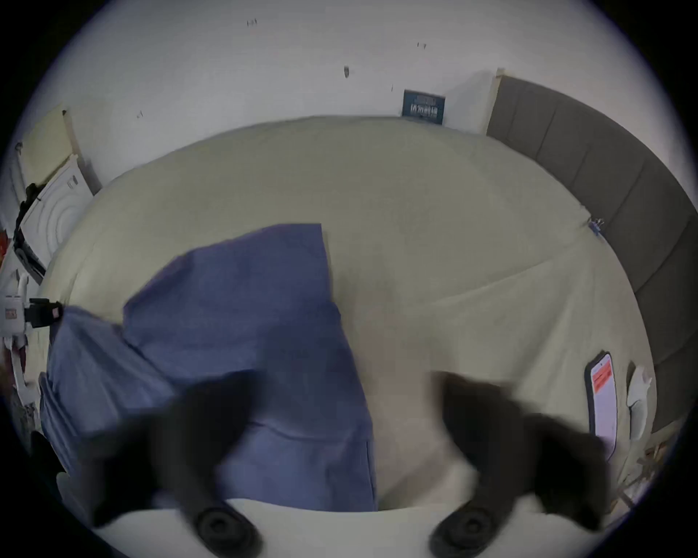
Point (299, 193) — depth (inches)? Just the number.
9
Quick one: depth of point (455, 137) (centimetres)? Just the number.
34
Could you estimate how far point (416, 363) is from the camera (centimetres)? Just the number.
13
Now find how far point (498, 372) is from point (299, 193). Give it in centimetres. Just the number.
26
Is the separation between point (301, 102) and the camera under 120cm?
yes
